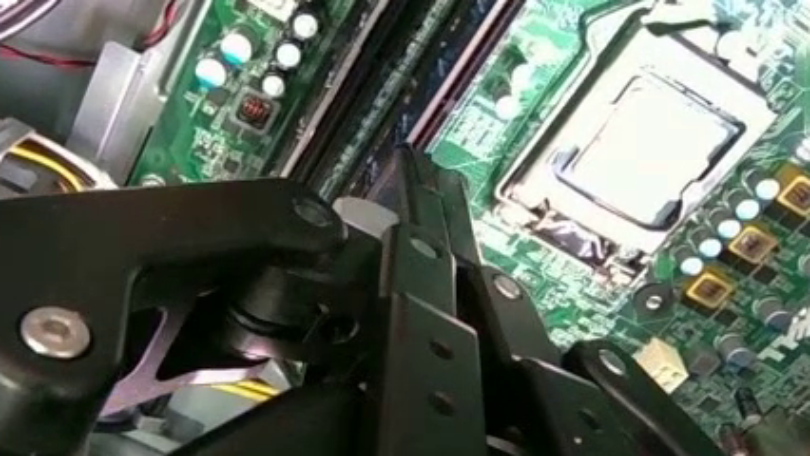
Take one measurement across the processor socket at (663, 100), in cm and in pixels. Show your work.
Real size ≈ 6.1 cm
Edge pixels: (592, 232), (705, 25)
Apparent size = √((705 - 592)² + (232 - 25)²) = 236 px
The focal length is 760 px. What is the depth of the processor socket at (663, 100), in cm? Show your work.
Depth = focal length · real size / apparent size = 760 · 6.1 / 236 = 19.6 cm
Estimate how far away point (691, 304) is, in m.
0.232
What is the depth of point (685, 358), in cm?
23.9
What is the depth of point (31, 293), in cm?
7.5
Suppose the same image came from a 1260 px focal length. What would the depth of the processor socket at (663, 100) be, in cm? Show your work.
Depth = focal length · real size / apparent size = 1260 · 6.1 / 236 = 32.6 cm
